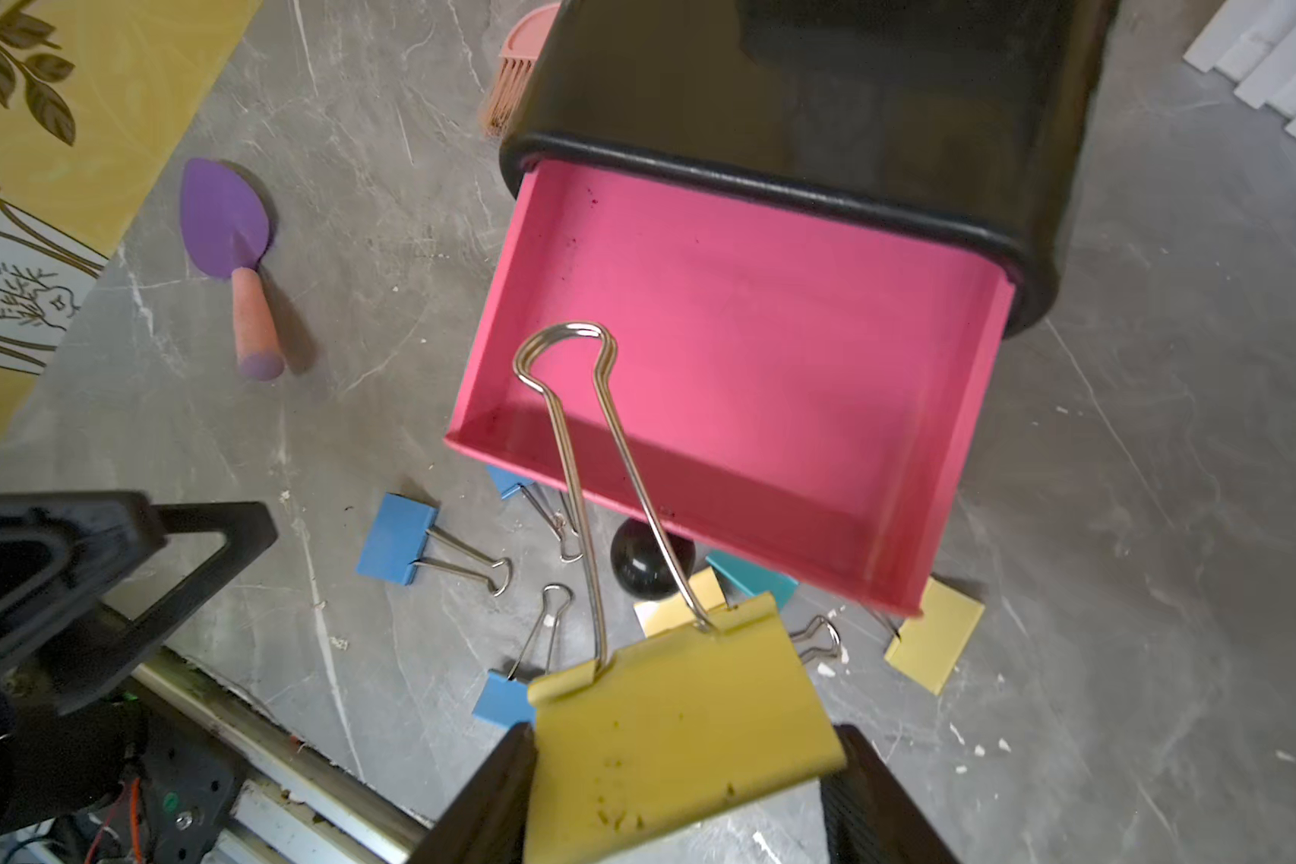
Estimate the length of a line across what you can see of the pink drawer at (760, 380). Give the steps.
Physical size ≈ 17.1 cm
Endpoints: (488, 297), (968, 443)
Size in the image = sqrt((968 - 488)^2 + (443 - 297)^2) = 502 px
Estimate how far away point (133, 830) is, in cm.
31.7
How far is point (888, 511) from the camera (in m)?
0.182
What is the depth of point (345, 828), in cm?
31.1
